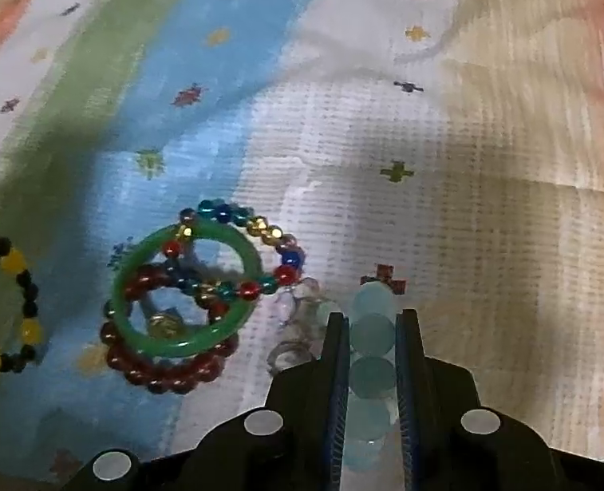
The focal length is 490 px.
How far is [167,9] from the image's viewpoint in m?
0.36

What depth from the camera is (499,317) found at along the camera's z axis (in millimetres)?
197

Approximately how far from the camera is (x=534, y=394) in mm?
180

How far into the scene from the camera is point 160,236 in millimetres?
252

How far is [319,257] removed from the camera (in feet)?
0.76

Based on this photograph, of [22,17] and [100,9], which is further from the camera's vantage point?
[22,17]

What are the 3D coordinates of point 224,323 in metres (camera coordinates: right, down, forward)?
(-0.035, 0.035, 0.215)

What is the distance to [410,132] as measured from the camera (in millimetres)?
245

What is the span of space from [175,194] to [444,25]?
0.20 m

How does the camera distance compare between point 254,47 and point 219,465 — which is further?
point 254,47

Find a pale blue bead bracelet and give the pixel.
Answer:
(369, 378)

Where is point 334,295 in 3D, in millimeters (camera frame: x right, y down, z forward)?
(14, 23, 221)

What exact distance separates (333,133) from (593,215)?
0.460 feet

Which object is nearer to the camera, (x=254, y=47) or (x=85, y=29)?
(x=254, y=47)

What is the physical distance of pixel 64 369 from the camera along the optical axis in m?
0.24

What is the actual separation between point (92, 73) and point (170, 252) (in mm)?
201

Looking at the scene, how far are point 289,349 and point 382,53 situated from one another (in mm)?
185

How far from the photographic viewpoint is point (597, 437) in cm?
16.5
